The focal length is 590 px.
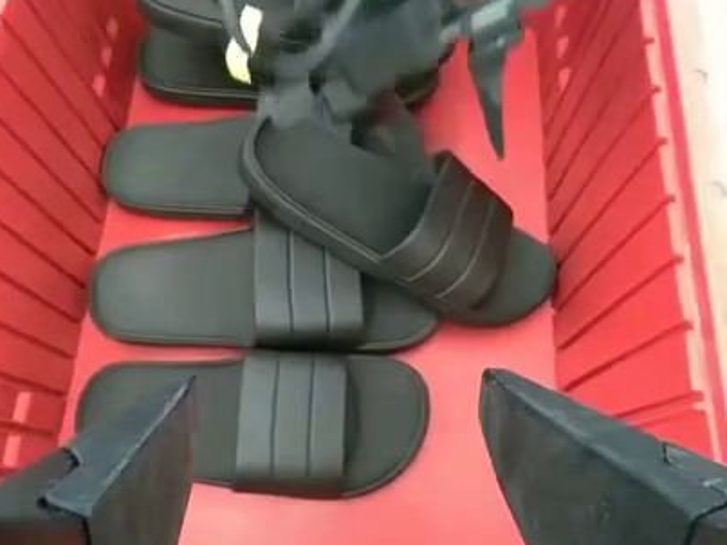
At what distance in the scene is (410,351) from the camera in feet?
1.50

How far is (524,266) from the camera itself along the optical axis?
44.3cm

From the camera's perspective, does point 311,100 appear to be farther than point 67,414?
No

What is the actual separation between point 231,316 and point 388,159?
17.1cm

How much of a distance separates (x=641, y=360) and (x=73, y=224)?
16.17 inches

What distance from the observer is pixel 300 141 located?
0.43m

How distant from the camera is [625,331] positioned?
345 mm

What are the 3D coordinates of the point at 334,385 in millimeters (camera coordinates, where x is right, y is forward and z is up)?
(-21, 409, -79)

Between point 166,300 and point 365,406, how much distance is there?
0.586 ft

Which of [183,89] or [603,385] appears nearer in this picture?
[603,385]

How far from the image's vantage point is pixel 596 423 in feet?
0.28

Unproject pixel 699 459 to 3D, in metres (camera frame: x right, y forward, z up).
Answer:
(0.040, 0.075, -0.023)

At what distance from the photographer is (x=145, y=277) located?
0.46m

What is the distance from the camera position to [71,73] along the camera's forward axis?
0.45 metres

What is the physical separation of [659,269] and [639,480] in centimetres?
26.2

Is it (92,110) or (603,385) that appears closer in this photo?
(603,385)

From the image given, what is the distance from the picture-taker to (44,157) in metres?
0.41

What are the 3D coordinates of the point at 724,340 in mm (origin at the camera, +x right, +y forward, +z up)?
(149, 265, -29)

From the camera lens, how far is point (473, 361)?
45.6cm

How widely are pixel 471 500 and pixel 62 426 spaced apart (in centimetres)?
31.6

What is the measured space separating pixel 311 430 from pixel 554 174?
27.8 cm
